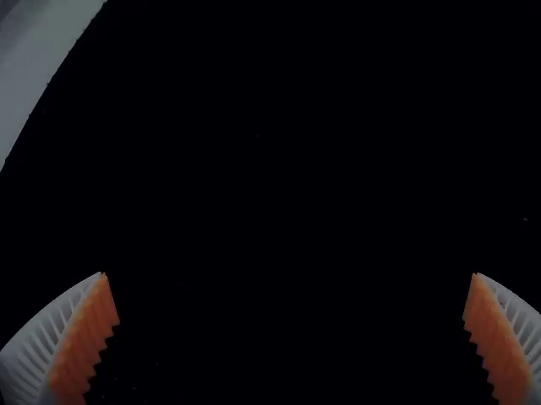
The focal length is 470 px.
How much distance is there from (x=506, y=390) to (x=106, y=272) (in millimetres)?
185

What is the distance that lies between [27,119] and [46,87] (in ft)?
0.115

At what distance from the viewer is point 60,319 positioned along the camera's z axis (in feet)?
0.339

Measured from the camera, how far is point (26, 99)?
315 mm

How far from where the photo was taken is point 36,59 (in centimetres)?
35.3

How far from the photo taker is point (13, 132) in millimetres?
289

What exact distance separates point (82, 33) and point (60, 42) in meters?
0.043

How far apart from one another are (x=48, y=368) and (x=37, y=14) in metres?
0.489

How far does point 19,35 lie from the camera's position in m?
0.393

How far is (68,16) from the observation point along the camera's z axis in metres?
0.396

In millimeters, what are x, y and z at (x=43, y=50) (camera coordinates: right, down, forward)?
(-243, -155, 360)

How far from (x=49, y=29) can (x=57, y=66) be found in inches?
3.77

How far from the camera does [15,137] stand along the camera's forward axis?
0.930ft

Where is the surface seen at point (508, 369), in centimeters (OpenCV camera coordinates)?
(5.3, 4.0, 9.8)

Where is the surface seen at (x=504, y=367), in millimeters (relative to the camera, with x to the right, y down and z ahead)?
(53, 40, 101)

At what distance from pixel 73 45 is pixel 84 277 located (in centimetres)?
22.9

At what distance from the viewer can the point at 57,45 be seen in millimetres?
360

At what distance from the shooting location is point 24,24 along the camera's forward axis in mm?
409
